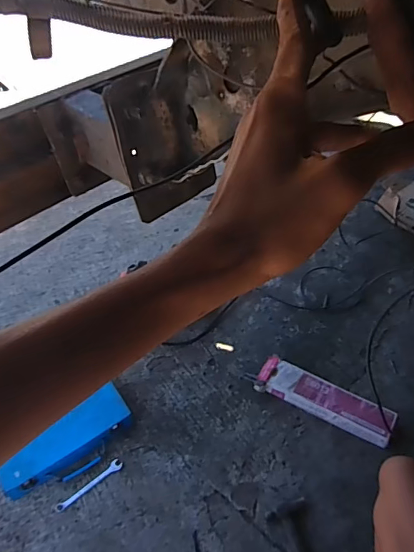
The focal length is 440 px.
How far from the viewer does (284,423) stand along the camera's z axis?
981 mm

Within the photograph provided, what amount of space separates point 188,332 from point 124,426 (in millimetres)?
301

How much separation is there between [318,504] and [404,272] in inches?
28.88

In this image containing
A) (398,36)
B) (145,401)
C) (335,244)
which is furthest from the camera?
(335,244)

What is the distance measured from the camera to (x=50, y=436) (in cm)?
95.5

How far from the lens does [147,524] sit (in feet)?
2.813

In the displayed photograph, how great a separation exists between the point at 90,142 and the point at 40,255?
93.7 centimetres

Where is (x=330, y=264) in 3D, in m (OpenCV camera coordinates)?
(0.380, -0.032, 1.329)

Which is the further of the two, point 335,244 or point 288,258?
point 335,244

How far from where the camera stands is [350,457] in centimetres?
91.7

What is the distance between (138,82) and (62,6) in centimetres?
17.5

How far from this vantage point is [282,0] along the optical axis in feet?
0.798

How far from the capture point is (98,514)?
881mm

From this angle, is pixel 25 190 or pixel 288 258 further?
pixel 25 190

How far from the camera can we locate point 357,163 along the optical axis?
0.186 m

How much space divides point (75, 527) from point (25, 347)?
845 millimetres

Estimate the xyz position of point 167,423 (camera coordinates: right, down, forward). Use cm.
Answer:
(-9.1, 34.5, 100.8)

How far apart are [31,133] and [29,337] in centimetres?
56.9

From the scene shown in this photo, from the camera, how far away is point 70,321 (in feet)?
0.631

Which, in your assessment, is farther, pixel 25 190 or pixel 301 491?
pixel 301 491

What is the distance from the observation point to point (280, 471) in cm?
91.3

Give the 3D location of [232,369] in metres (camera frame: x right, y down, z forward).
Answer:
(0.066, 0.240, 1.099)

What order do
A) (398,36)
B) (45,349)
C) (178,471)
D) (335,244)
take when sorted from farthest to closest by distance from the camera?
(335,244)
(178,471)
(398,36)
(45,349)
